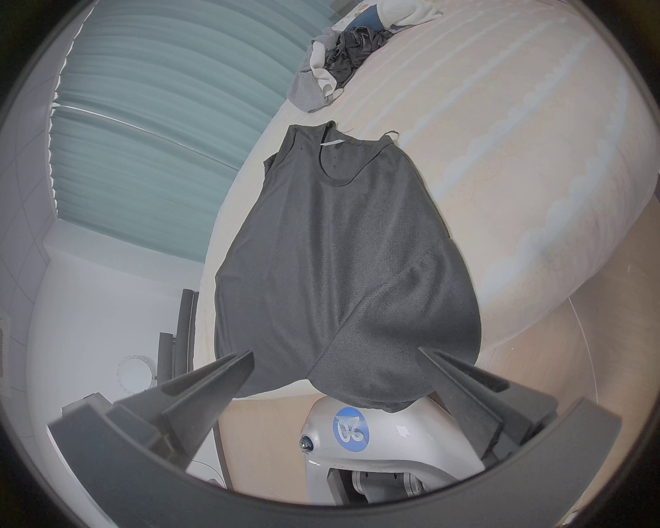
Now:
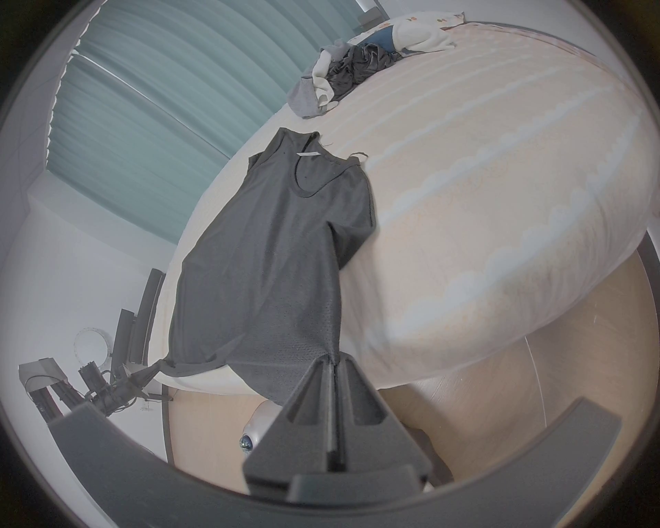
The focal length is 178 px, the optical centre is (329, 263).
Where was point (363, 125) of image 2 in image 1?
[381, 105]
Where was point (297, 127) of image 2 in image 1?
[306, 122]
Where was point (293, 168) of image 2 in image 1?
[317, 161]
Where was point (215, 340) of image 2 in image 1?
[270, 346]
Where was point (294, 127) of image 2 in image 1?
[303, 122]
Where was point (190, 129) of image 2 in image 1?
[193, 150]
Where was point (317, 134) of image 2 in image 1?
[333, 123]
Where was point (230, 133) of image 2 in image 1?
[234, 146]
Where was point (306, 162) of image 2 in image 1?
[330, 152]
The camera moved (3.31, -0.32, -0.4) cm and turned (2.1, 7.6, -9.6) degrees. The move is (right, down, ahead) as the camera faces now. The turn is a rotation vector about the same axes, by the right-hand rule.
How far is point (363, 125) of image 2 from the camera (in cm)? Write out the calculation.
Match in image 1: (381, 105)
Lens distortion: too large to triangulate
Estimated depth ≈ 22.2 cm
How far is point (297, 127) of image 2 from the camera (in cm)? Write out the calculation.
Match in image 1: (306, 122)
Lens distortion: too large to triangulate
Estimated depth ≈ 41.1 cm
